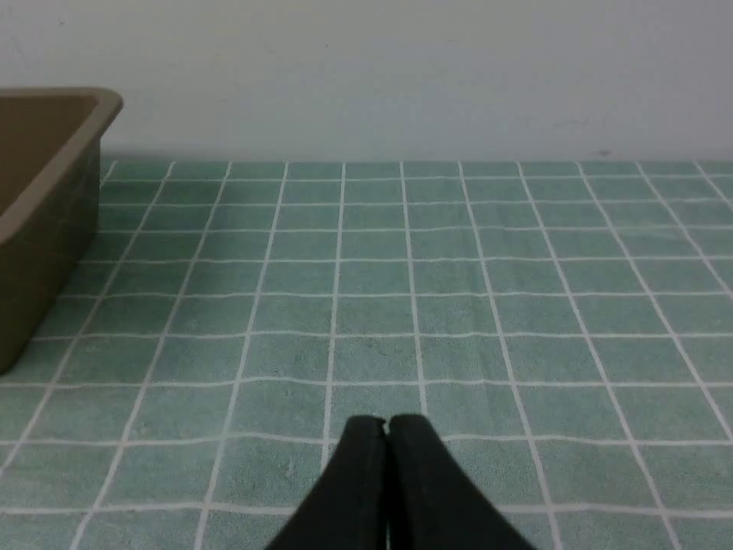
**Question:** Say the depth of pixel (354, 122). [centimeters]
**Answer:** Pixel (354, 122) has a depth from the camera of 57.9 cm.

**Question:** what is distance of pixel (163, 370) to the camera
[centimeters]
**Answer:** Pixel (163, 370) appears at a camera distance of 36.8 cm.

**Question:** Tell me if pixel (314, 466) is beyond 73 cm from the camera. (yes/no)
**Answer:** No.

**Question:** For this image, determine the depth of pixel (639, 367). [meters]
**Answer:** From where the picture was taken, pixel (639, 367) is about 0.378 m away.

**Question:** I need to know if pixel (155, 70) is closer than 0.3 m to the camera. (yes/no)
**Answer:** No.

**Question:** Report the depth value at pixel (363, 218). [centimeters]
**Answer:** The distance between the lens and pixel (363, 218) is 51.0 cm.

